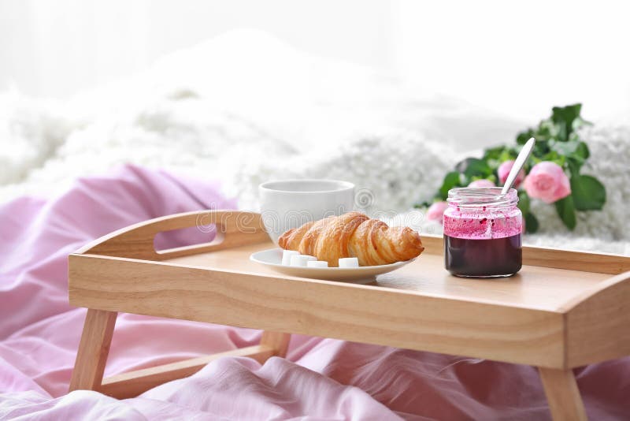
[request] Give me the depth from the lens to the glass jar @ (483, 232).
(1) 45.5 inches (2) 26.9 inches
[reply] 1
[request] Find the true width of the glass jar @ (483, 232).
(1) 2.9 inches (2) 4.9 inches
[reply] 1
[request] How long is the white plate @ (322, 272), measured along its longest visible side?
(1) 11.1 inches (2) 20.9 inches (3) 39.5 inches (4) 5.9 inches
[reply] 4
